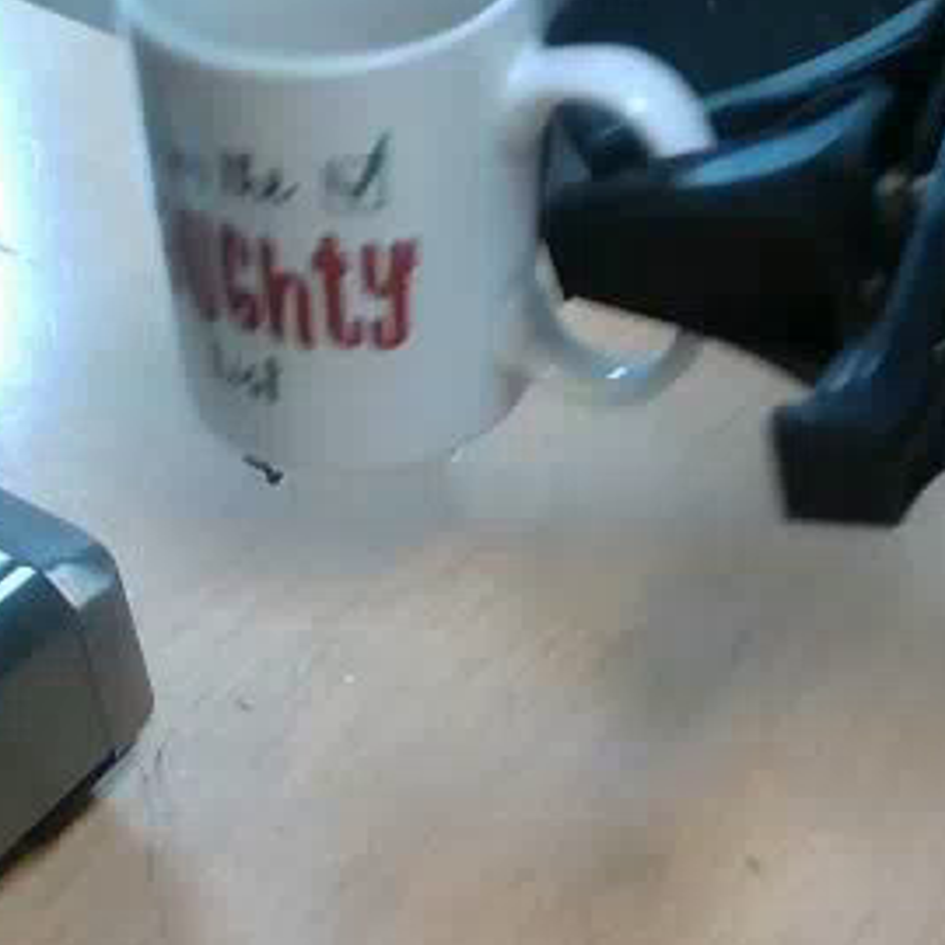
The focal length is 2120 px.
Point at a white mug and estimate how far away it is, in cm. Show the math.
Pixel: (316, 197)
Endpoints: (158, 200), (694, 98)
Span in the image = sqrt((694 - 158)^2 + (200 - 98)^2) = 546 px
Actual span ≈ 10.5 cm
Depth = focal length * actual span / span in the image = 2120 * 10.5 / 546 = 40.8 cm
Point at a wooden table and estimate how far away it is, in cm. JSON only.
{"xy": [649, 897], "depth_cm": 44.1}
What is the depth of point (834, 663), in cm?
50.1
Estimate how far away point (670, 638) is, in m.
0.50
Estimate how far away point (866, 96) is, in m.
0.38
